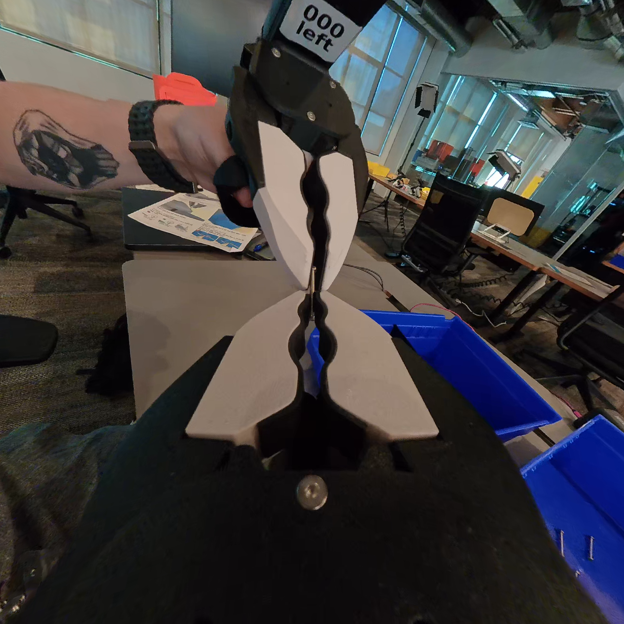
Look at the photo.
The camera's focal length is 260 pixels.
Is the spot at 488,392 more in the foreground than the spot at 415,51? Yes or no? Yes
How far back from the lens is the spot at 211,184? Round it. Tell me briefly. 22 cm from the camera.
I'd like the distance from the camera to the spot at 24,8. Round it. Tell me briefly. Around 280 cm.
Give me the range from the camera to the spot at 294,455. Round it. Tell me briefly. 31 cm or so.
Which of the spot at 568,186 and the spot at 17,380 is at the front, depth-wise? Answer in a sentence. The spot at 17,380 is closest.
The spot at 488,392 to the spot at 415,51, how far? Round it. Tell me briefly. ~704 cm
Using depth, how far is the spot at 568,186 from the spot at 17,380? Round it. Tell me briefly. Straight line: 738 cm.
